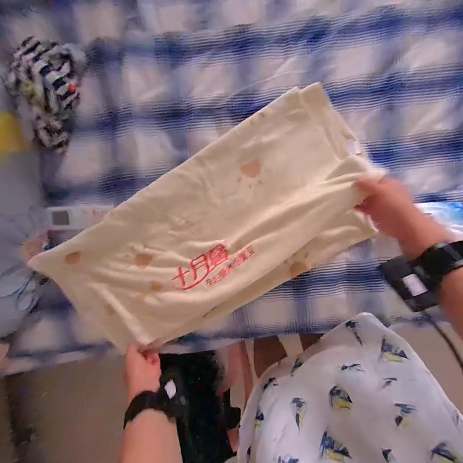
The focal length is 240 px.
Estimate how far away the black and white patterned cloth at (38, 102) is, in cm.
46.7
